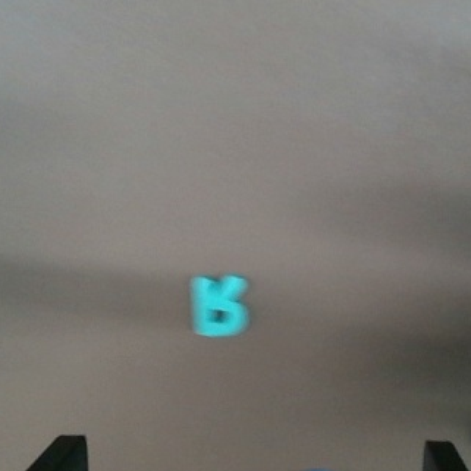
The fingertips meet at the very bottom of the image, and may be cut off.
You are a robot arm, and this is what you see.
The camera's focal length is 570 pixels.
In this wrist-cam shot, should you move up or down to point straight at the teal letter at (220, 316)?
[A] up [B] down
A
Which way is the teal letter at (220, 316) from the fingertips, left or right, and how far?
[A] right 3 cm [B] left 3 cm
B
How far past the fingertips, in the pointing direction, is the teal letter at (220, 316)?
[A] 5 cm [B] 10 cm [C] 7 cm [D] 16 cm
D
